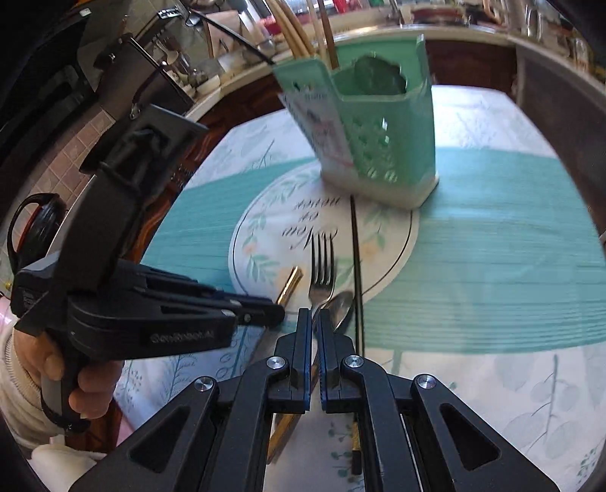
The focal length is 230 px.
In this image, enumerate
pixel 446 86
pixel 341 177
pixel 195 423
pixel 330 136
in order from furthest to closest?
pixel 446 86 > pixel 341 177 > pixel 330 136 > pixel 195 423

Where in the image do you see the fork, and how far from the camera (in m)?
(322, 273), 0.185 m

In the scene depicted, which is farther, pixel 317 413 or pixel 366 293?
pixel 366 293

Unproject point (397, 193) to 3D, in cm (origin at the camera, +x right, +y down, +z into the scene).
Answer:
(7.9, -5.9, 18.9)

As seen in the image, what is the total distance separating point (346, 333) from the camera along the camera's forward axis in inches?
5.99

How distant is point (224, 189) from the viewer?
1.085 feet

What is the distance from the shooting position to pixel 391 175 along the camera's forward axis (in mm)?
179

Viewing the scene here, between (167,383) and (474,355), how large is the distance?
10.49 inches

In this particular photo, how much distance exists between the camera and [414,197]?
18.3 cm

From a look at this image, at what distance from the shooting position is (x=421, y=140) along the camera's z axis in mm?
144

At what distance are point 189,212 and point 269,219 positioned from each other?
0.182 meters

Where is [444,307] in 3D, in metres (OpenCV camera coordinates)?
(0.091, 0.031, 0.134)

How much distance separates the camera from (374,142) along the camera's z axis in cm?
16.1

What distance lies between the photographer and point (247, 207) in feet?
0.912

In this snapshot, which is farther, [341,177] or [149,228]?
[149,228]

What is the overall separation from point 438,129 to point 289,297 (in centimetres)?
27.0

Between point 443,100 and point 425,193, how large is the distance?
246 millimetres

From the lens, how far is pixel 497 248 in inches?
5.29
